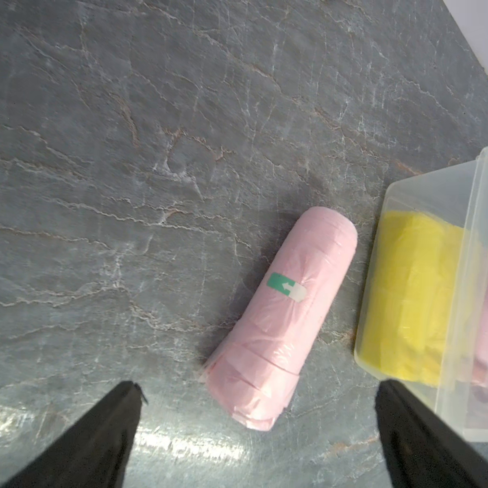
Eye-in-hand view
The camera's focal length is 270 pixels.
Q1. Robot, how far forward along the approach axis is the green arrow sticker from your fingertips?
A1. 8.7 centimeters

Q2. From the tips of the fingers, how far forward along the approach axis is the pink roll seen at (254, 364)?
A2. 5.2 centimeters

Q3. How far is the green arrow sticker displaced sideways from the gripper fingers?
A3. right by 1.9 centimeters

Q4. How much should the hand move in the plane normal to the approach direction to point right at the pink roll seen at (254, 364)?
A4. right by 0.1 centimeters, down by 4.7 centimeters

